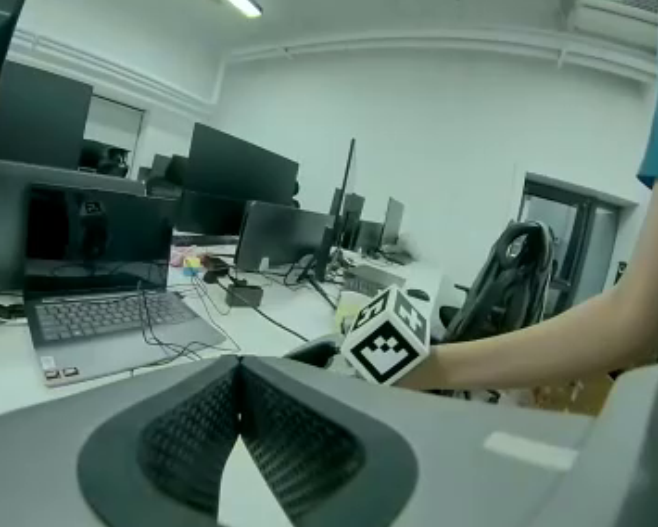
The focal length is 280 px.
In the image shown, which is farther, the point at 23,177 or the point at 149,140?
the point at 149,140

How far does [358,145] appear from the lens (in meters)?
2.805

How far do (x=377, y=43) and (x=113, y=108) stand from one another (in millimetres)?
3081

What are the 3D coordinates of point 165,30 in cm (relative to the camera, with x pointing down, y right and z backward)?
(-271.0, -169.8, -217.6)

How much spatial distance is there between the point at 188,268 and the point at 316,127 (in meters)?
2.729

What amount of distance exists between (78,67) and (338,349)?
3392 millimetres

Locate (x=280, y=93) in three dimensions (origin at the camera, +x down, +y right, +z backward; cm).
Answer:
(-203.0, -47.8, -297.5)

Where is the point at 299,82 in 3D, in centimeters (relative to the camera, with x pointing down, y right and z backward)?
(-209.8, -23.7, -289.3)

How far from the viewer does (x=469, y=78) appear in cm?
240.2

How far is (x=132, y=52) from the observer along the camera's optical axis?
1.958 m

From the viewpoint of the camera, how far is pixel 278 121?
301.8 centimetres

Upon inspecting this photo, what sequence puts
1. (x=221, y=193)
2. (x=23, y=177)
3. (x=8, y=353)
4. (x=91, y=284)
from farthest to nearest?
1. (x=221, y=193)
2. (x=91, y=284)
3. (x=23, y=177)
4. (x=8, y=353)

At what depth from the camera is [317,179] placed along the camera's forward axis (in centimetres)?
296.6

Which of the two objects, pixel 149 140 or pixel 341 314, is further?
pixel 149 140

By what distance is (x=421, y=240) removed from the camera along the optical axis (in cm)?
271.9

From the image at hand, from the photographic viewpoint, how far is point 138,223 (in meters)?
0.465

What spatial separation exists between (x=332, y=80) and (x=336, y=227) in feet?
9.306

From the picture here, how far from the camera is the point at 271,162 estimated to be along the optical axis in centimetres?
108.2

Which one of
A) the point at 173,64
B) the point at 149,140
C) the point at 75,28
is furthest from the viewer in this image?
the point at 149,140

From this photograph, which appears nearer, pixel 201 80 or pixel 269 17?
pixel 269 17

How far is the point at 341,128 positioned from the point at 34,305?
3.015 metres

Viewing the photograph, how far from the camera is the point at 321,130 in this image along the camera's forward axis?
289.2 cm

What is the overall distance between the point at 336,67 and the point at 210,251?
2.811 metres
